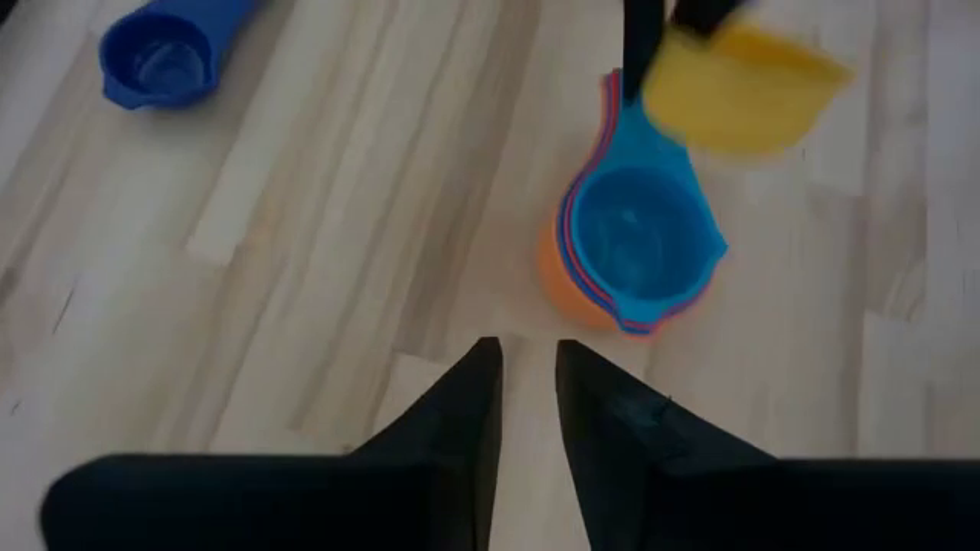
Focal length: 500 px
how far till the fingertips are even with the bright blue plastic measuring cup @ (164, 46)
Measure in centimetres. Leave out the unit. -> 19.4
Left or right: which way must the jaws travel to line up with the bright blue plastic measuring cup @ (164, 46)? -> left
